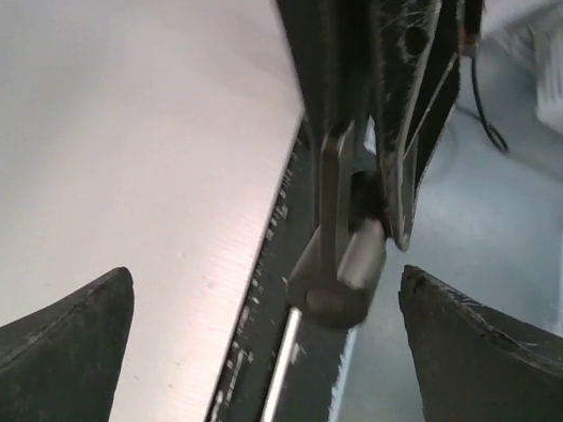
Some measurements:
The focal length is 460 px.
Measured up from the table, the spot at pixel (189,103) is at 0.0 cm.
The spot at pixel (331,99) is 29.5 cm above the table.
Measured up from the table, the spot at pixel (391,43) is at 32.0 cm.
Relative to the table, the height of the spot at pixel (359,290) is 29.3 cm.
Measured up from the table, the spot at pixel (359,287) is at 29.3 cm.
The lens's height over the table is 41.6 cm.
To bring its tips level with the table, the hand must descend 28.1 cm.
